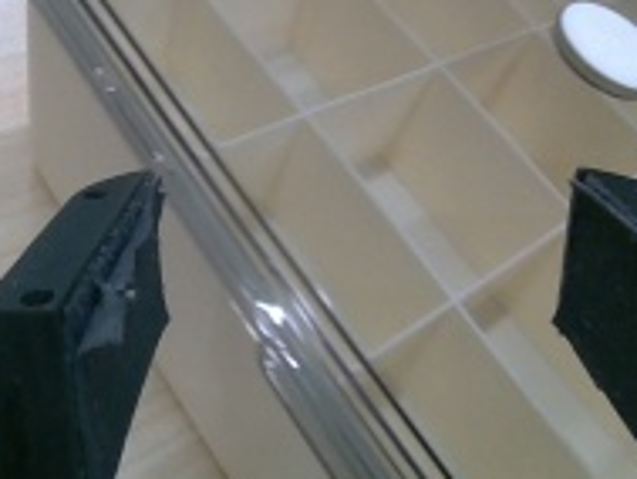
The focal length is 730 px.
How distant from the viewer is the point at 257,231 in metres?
0.132

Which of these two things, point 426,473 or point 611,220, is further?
point 426,473

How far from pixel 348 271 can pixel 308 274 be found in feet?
0.259

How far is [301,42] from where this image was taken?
270 millimetres

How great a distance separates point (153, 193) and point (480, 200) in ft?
0.523

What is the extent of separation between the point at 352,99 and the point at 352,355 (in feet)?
0.337

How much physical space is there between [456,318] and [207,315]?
0.064 metres

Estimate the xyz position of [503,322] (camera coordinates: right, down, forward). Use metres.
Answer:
(0.060, 0.026, 0.243)

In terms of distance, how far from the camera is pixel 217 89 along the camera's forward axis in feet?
0.728

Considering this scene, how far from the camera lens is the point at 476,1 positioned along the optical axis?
275 millimetres

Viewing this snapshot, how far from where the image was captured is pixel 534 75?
0.267 m

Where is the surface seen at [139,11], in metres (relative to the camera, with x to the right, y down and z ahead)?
(-0.054, -0.068, 0.213)

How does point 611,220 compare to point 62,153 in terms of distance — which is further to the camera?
point 62,153

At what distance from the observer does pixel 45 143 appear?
19.8 cm

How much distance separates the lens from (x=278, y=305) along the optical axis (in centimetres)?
12.7

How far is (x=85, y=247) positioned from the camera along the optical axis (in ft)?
0.258

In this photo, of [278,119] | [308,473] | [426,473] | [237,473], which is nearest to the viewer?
[426,473]

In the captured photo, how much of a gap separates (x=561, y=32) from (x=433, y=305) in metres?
0.090

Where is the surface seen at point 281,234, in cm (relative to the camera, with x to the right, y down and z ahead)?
(-0.7, -0.1, 13.4)

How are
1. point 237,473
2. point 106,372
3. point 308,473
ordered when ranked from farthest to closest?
point 237,473
point 308,473
point 106,372

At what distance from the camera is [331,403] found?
0.120 m

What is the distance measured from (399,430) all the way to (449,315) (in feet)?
0.226

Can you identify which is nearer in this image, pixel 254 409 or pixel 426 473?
pixel 426 473
